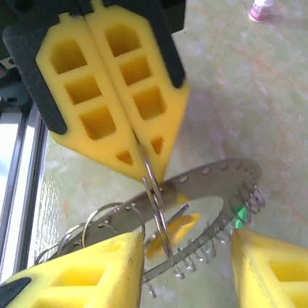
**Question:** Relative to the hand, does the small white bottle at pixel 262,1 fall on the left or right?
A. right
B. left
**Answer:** A

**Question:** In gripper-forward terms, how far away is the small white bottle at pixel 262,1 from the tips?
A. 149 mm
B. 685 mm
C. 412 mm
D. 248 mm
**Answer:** C

